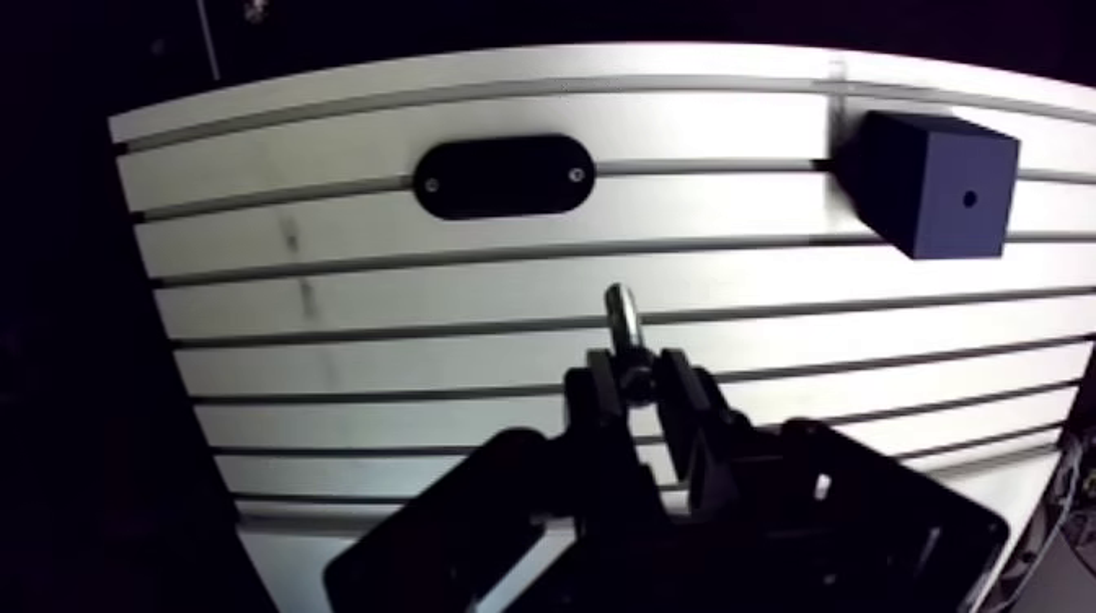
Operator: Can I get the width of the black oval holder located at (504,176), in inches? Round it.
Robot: roughly 2in
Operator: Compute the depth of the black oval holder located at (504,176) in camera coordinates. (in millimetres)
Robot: Looks like 347mm.
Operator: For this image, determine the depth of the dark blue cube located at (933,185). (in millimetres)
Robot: About 283mm.
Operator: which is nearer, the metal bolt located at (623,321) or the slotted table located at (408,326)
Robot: the metal bolt
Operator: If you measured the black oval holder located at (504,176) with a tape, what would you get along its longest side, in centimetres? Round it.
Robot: I make the black oval holder located at (504,176) about 11cm.
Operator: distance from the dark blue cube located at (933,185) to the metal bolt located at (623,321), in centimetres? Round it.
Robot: Approximately 23cm.
